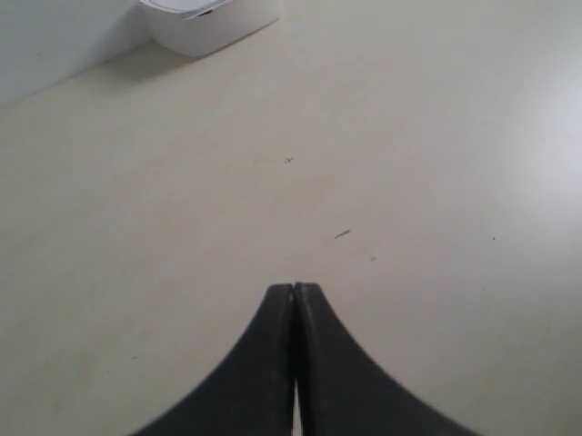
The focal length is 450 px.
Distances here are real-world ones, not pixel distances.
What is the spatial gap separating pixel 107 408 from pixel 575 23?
1.964 feet

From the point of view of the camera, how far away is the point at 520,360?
0.249m

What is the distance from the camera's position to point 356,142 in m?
0.417

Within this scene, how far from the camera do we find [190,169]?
0.424m

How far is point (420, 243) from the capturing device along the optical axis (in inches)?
12.53

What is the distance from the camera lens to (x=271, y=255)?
330 millimetres

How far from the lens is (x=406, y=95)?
0.462 m

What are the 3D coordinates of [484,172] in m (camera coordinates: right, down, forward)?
(0.157, -0.021, 0.362)

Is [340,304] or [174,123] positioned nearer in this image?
[340,304]

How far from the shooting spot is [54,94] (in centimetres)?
58.5

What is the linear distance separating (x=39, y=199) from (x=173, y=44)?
29.7 centimetres

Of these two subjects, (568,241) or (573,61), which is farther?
(573,61)

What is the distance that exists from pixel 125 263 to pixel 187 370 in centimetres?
11.2

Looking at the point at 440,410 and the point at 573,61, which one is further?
the point at 573,61

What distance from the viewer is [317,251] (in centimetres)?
32.7

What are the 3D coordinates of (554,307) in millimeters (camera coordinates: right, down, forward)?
(157, 65, 269)

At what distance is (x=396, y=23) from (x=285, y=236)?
15.29 inches

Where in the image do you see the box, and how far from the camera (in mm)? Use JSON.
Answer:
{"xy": [209, 17], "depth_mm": 576}
